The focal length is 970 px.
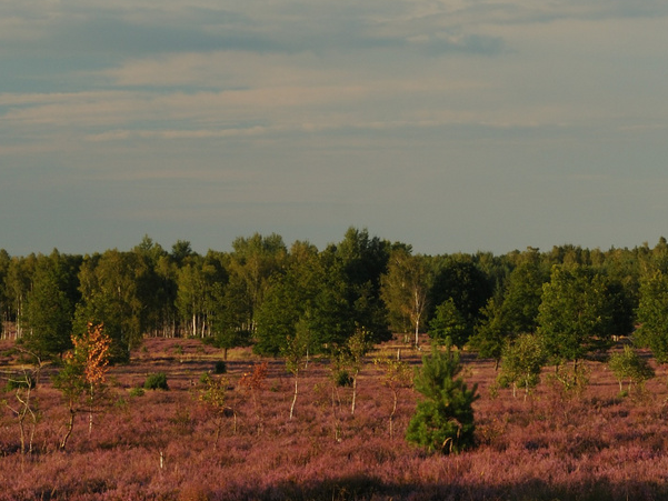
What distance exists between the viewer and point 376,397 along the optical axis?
139 ft

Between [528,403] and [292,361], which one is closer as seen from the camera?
[528,403]

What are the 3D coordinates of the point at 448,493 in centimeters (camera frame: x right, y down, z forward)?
(179, 370, 1500)

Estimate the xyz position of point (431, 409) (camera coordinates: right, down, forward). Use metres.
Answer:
(2.06, 3.24, 20.08)

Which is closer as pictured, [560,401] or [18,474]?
[18,474]

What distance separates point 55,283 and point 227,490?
2808 inches

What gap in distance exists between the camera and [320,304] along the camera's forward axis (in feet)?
224

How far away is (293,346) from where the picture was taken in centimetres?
4591

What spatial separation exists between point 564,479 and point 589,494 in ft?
3.92

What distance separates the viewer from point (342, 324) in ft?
220

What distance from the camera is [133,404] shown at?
38991mm

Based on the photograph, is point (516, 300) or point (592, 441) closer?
point (592, 441)

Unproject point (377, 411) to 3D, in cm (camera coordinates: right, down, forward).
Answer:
(160, 547, 3373)

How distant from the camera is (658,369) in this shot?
2796 inches

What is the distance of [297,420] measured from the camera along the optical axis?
30.6 metres

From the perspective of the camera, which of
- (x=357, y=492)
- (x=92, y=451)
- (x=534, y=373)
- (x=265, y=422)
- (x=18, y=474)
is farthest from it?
(x=534, y=373)

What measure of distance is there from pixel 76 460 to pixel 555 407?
1498cm

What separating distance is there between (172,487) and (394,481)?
354cm

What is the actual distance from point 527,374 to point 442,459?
20528mm

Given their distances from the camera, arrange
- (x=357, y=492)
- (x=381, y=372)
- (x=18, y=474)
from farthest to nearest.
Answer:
1. (x=381, y=372)
2. (x=18, y=474)
3. (x=357, y=492)

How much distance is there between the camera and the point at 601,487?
48.6 ft

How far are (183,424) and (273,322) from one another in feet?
146

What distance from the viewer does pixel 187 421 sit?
3106cm
